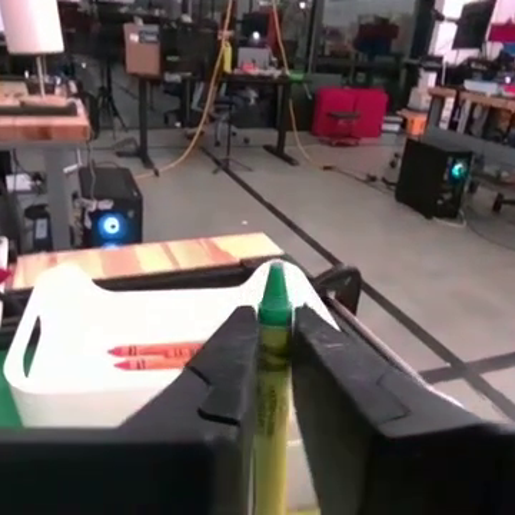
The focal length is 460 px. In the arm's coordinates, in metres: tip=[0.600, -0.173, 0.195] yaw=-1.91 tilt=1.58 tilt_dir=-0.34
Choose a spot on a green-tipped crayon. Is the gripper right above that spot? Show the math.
Green-tipped crayon: pixel (275, 344)
Spot straight below the gripper: (282, 333)
Offset right in the picture ~ -0.002 m
Offset up in the picture ~ -0.008 m
Picture right, in the arm's axes = (cos(yaw), sin(yaw)) = (cos(-1.91), sin(-1.91)) = (-0.333, -0.943)
Picture up, in the arm's axes = (-sin(yaw), cos(yaw)) = (0.943, -0.333)
Move = offset right * picture right + offset up * picture up = -0.002 * (-0.333, -0.943) + (-0.008) * (0.943, -0.333) = (-0.007, 0.005) m
Goal = tip + move = (0.600, -0.173) + (-0.007, 0.005) = (0.593, -0.168) m
Distance to move = sqrt((-0.007)**2 + 0.005**2) = 0.009 m
Lined up (within 0.02 m)? 0.009 < 0.02, so yes
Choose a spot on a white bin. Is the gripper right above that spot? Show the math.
White bin: pixel (90, 356)
Spot straight below the gripper: (282, 333)
Offset right in the picture ~ -0.104 m
Offset up in the picture ~ 0.182 m, after correcting for the viewing angle (in raw pixels, the point is below the landing spot)
Picture right, in the arm's axes = (cos(yaw), sin(yaw)) = (cos(-1.91), sin(-1.91)) = (-0.333, -0.943)
Picture up, in the arm's axes = (-sin(yaw), cos(yaw)) = (0.943, -0.333)
Move = offset right * picture right + offset up * picture up = -0.104 * (-0.333, -0.943) + 0.182 * (0.943, -0.333) = (0.206, 0.037) m
Goal = tip + move = (0.600, -0.173) + (0.206, 0.037) = (0.806, -0.136) m
Distance to move = sqrt(0.206**2 + 0.037**2) = 0.209 m
Lined up (within 0.02 m)? 0.209 >= 0.02, so no
